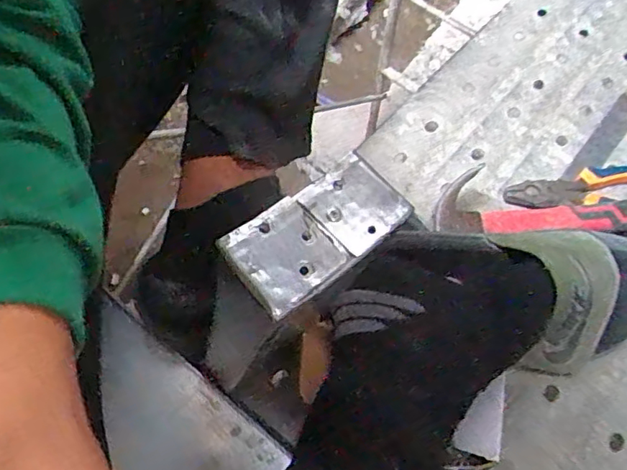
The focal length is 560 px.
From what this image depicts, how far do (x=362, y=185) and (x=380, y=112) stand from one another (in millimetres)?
2349

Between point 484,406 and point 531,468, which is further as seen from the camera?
point 531,468

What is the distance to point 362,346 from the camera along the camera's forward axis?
390 millimetres

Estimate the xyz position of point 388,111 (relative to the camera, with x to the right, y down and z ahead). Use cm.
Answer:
(32.8, -53.8, 243.8)

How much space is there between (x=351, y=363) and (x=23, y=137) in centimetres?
24.9

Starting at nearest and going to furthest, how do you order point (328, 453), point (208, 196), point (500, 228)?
point (328, 453) < point (208, 196) < point (500, 228)

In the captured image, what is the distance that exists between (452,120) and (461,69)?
2.87 inches

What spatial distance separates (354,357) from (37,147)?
0.791ft

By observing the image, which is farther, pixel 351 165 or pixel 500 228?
pixel 500 228

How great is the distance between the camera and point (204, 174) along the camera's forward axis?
0.437 m

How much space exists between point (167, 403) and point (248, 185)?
172 millimetres

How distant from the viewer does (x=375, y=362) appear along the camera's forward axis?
391 millimetres

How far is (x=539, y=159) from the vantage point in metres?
0.603

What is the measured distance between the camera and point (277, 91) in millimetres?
450

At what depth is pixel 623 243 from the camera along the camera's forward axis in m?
0.454

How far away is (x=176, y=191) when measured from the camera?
1.449 feet

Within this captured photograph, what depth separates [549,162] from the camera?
1.927 feet

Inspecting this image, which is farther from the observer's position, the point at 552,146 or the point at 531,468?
the point at 552,146

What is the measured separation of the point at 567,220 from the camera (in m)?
0.508

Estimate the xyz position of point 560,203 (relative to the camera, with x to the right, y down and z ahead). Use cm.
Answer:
(23.7, -3.1, 53.5)

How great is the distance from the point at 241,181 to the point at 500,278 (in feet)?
0.677

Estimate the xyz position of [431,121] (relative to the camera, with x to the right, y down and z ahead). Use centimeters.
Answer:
(13.6, -13.1, 64.8)

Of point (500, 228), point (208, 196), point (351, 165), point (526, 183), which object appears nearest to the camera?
point (351, 165)
